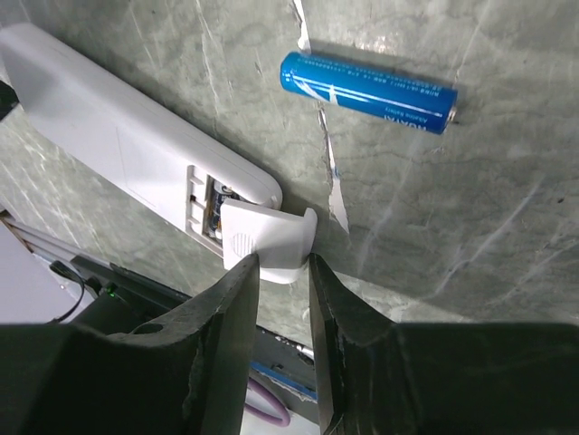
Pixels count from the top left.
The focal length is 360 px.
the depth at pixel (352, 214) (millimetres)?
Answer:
It's roughly 124 millimetres from the lens.
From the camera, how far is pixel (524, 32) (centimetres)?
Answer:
About 6.8 centimetres from the camera.
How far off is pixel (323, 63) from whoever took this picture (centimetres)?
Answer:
Estimated at 8.7 centimetres.
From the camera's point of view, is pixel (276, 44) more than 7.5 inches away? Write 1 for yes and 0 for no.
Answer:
0
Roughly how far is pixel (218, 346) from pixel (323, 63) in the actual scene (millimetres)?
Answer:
My estimate is 70 millimetres.
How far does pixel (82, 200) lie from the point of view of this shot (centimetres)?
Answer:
About 27.1 centimetres.
